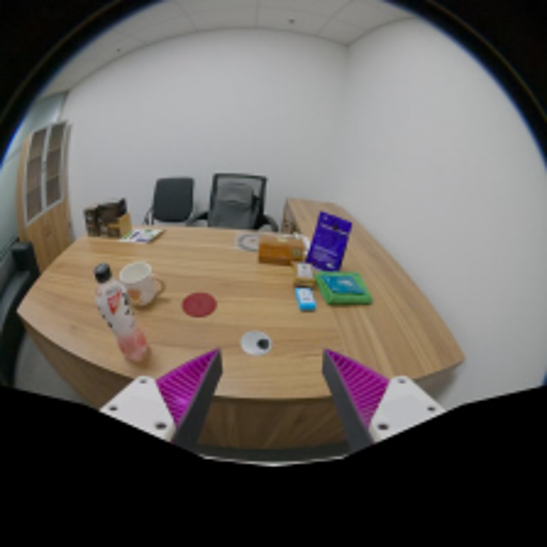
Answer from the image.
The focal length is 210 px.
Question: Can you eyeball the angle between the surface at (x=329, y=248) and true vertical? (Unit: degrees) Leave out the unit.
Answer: 13

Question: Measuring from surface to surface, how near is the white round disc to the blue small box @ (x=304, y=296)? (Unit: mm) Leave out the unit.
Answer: 127

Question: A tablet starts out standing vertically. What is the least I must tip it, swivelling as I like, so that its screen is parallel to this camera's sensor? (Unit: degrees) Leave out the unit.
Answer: 33

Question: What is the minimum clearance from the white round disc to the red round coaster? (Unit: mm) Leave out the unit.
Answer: 110

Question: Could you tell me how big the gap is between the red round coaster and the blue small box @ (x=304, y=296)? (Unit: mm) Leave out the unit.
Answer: 211

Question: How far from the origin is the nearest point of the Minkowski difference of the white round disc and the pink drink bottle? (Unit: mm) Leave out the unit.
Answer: 195

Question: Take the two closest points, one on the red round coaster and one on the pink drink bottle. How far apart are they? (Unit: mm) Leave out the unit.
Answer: 145

